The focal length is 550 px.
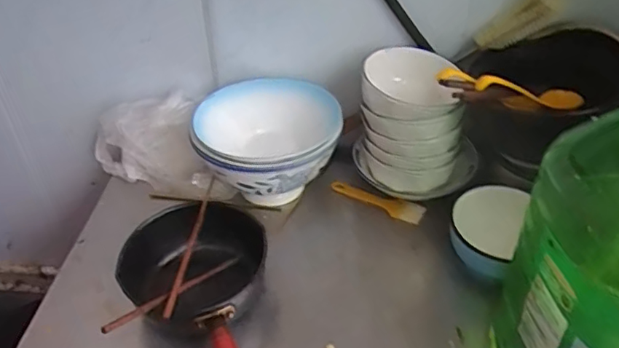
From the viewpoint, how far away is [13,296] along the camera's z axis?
1358mm

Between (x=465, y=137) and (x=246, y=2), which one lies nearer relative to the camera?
(x=465, y=137)

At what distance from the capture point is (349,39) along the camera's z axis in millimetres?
1030

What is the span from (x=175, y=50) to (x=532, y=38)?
0.622m

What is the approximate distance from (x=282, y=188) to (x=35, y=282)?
81.9 cm

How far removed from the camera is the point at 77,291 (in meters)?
0.746

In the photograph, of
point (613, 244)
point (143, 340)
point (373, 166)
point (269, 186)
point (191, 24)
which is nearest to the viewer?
point (613, 244)

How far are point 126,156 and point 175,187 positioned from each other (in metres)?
0.107

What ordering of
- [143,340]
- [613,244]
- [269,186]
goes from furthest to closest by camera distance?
[269,186]
[143,340]
[613,244]

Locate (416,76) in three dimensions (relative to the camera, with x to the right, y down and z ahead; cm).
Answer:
(16.9, -15.4, 87.1)

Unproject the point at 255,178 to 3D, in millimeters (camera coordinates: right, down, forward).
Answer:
(-76, 6, 775)

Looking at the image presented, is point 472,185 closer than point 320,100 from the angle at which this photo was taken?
Yes

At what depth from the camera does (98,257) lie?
77.6cm

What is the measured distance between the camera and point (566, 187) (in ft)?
1.560

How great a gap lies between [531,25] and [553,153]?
392 millimetres

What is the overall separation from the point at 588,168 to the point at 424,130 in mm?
329

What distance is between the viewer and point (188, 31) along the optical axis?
1.025m

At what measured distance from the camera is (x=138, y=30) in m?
0.932

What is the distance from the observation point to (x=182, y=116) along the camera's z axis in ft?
3.001

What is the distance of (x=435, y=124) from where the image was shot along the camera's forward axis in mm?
766

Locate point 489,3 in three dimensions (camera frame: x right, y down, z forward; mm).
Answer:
(277, -264, 851)

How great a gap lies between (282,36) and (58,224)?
682 millimetres

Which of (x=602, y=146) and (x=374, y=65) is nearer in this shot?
(x=602, y=146)
